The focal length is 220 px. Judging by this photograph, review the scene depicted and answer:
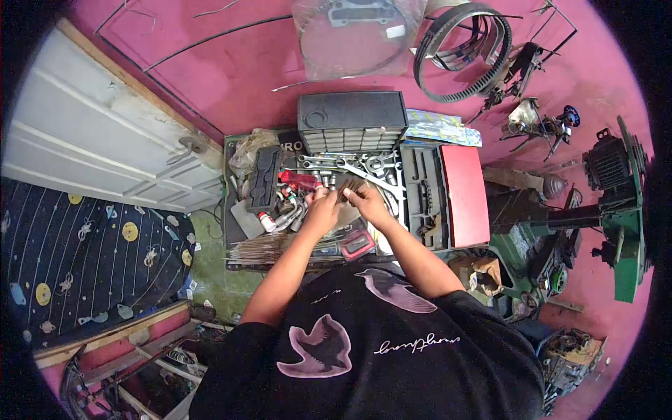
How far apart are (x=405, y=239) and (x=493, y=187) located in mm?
1291

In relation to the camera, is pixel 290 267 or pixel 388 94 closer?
pixel 290 267

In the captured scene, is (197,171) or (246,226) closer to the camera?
(246,226)

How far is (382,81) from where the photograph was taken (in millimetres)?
549

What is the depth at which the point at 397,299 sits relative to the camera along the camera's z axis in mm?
340

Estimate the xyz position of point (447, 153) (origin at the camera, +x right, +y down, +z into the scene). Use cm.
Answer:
(42.8, -21.0, 68.8)

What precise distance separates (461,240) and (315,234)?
1.776 ft

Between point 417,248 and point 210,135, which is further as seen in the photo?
point 210,135

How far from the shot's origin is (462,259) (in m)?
1.253

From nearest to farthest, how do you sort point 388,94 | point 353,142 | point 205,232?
1. point 388,94
2. point 353,142
3. point 205,232

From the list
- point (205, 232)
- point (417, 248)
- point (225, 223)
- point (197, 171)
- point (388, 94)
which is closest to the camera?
point (417, 248)

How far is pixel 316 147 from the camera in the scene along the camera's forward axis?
2.226ft

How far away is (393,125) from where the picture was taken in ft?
1.746

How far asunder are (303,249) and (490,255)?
1523mm

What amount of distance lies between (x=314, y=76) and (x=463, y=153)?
609mm

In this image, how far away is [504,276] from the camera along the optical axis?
1021 mm

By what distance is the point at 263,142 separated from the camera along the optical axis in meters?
0.702

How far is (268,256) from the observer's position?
692 millimetres

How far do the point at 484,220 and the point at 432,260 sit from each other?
44.8cm

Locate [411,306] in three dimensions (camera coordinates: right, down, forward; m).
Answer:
(0.137, 0.159, 0.317)

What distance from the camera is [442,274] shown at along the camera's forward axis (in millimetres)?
393

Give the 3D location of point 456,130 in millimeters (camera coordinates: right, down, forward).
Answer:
(461, -294, 653)

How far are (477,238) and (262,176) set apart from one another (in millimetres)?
797
